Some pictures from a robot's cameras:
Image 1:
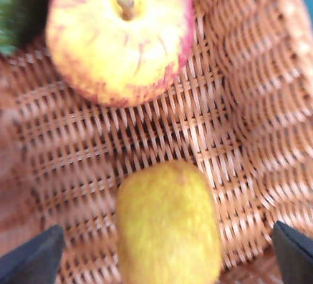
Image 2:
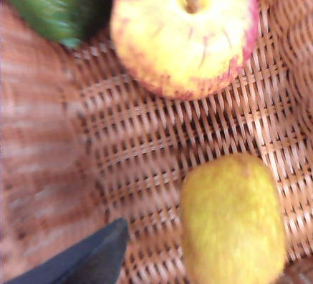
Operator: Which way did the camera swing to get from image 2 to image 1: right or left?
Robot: right
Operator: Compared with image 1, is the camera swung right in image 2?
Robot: no
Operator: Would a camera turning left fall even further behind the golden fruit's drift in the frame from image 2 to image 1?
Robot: no
